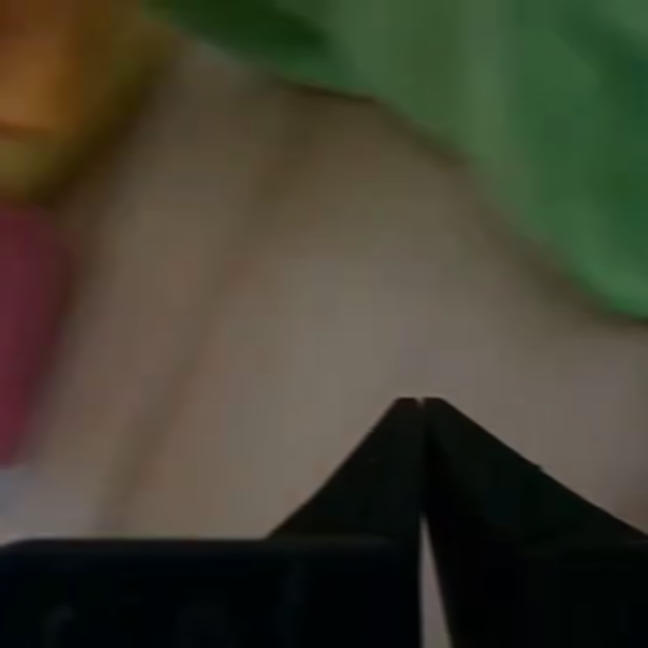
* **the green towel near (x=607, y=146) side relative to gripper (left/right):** Right
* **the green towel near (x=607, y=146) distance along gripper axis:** 4 centimeters
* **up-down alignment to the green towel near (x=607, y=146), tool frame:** 5 centimeters up
